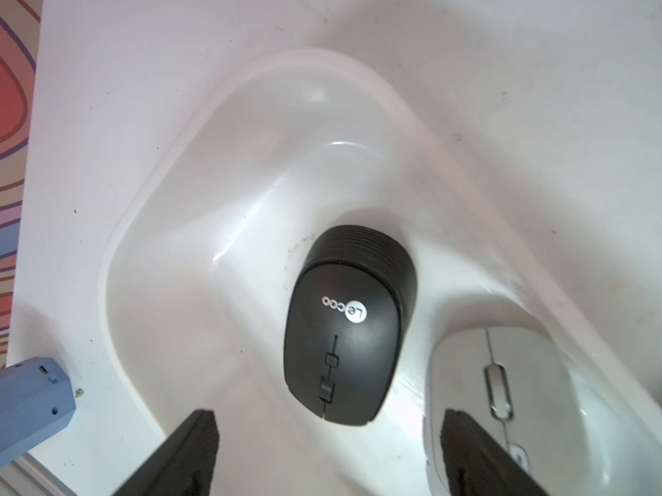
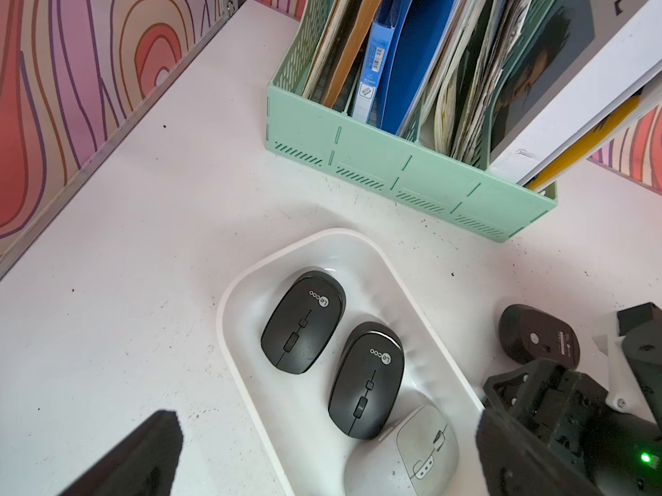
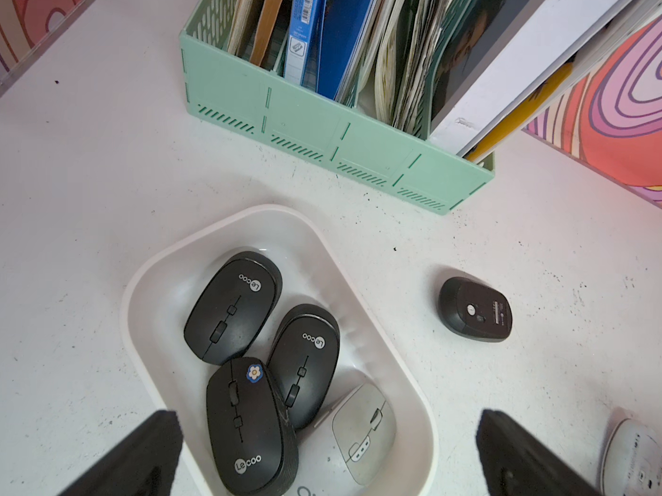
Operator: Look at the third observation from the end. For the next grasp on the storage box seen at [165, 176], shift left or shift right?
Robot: Left
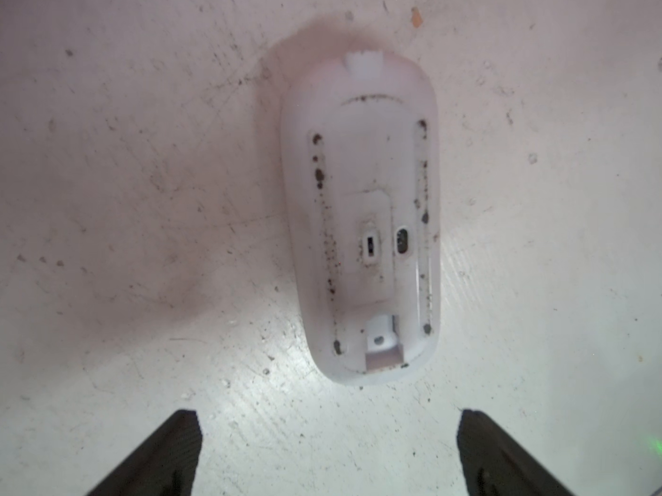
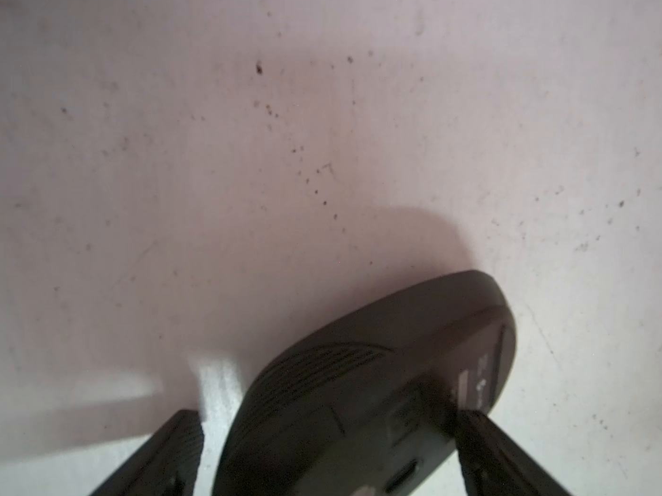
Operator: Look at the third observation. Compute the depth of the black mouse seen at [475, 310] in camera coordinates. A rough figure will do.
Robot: 34 centimetres
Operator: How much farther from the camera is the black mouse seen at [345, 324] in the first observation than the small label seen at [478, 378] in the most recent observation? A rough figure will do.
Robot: 6 centimetres
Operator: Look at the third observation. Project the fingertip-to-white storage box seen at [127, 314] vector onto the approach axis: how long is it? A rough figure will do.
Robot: 11 centimetres
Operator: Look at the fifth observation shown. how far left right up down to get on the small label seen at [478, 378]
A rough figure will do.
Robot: Right: 4 centimetres, then up: 2 centimetres
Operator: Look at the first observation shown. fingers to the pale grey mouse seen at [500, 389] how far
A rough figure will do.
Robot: 8 centimetres
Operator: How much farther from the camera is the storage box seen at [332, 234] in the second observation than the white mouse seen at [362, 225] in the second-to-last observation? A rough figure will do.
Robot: 20 centimetres
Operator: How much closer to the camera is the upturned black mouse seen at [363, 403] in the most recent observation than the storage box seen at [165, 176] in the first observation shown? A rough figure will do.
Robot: 6 centimetres
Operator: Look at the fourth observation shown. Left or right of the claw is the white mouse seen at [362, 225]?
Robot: Right
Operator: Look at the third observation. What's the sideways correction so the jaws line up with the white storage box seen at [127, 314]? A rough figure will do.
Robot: Left: 13 centimetres
